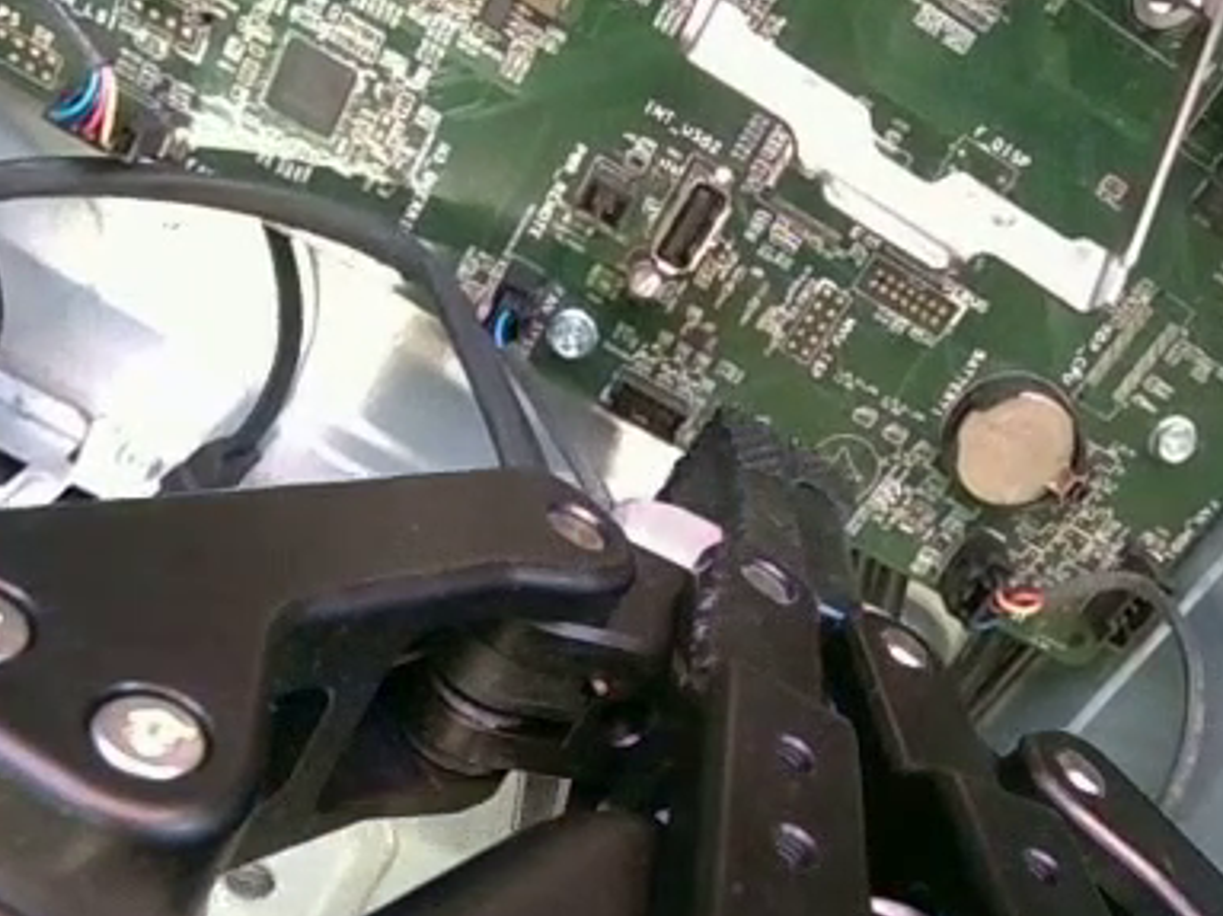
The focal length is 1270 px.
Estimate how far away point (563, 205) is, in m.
0.195
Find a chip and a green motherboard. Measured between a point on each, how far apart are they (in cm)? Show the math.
Chip: at (308, 94), depth ~ 18.7 cm
Green motherboard: at (423, 7), depth ~ 18.2 cm
Gap across the image ~ 2.1 cm
Depth gap = 18.7 - 18.2 = 0.5 cm
Straight-line distance = sqrt(gap across the image**2 + depth gap**2) = sqrt(2.1**2 + 0.5**2) = 2.2 cm
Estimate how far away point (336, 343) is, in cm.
21.9
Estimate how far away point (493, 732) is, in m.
0.109
